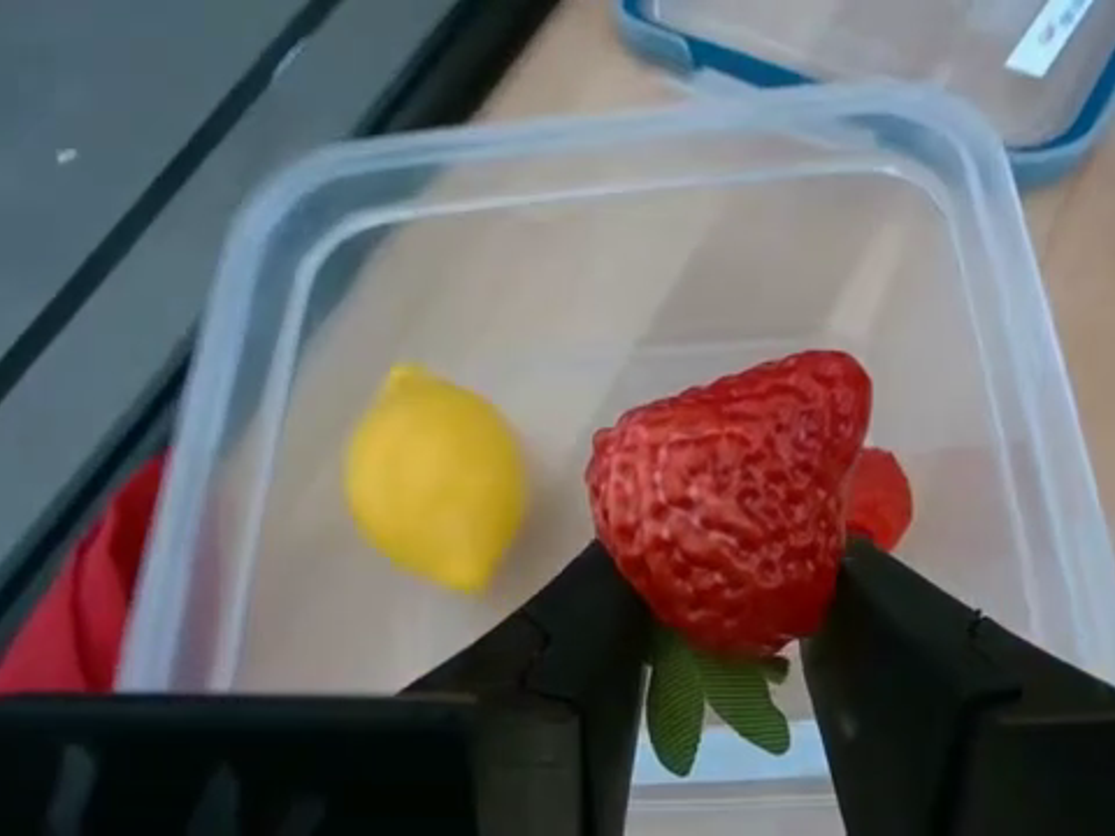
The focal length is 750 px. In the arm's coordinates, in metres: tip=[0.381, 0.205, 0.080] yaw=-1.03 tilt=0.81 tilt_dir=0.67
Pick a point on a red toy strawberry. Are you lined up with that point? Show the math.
Red toy strawberry: at (735, 493)
Going straight down, the gripper lands at: (726, 556)
Gap right in the image ≈ 0.003 m
Gap up in the image ≈ -0.005 m (measured parallel to the ground, though from here the point appears above the landing spot)
Image right, in the arm's axes = (cos(yaw), sin(yaw)) = (cos(-1.03), sin(-1.03)) = (0.515, -0.857)
Image up, in the arm's axes = (-sin(yaw), cos(yaw)) = (0.857, 0.515)
Move = gap right × image right + gap up × image up = 0.003 × (0.515, -0.857) + (-0.005) × (0.857, 0.515) = (-0.003, -0.005) m
New position = tip + move = (0.381, 0.205) + (-0.003, -0.005) = (0.378, 0.200) m
Distance to move = √((-0.003)² + (-0.005)²) = 0.006 m
Lined up (within 0.02 m)? 0.006 < 0.02, so yes
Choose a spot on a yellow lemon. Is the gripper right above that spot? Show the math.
Yellow lemon: at (440, 474)
Going straight down, the gripper lands at: (726, 556)
Gap right in the image ≈ -0.065 m
Gap up in the image ≈ 0.033 m
Image right, in the arm's axes = (cos(yaw), sin(yaw)) = (cos(-1.03), sin(-1.03)) = (0.515, -0.857)
Image up, in the arm's axes = (-sin(yaw), cos(yaw)) = (0.857, 0.515)
Move = gap right × image right + gap up × image up = -0.065 × (0.515, -0.857) + 0.033 × (0.857, 0.515) = (-0.005, 0.073) m
New position = tip + move = (0.381, 0.205) + (-0.005, 0.073) = (0.376, 0.278) m
Distance to move = √((-0.005)² + 0.073²) = 0.073 m
Lined up (within 0.02 m)? 0.073 ≥ 0.02, so no
